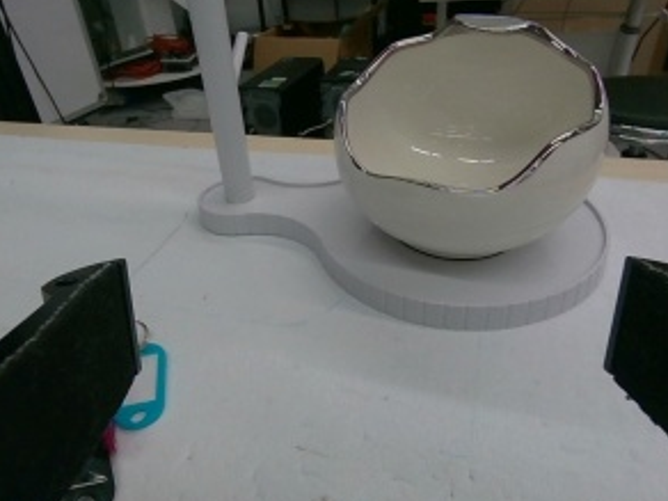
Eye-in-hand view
In this image, the depth of the point at (149, 58) is roughly 103.4 inches.
Between the flat white stand at (380, 284) and the white bowl at (470, 133), the distance is 4.5 inches.
The camera sees the blue key tag at (140, 396) at a depth of 8.6 inches.
